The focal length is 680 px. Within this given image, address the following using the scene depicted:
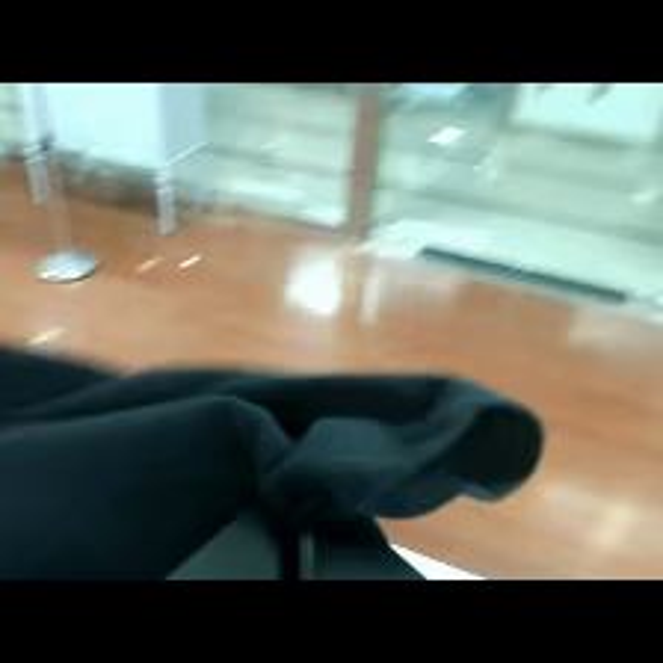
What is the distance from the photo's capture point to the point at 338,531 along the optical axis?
0.511ft

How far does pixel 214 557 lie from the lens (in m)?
0.14

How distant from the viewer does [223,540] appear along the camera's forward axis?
0.15 metres
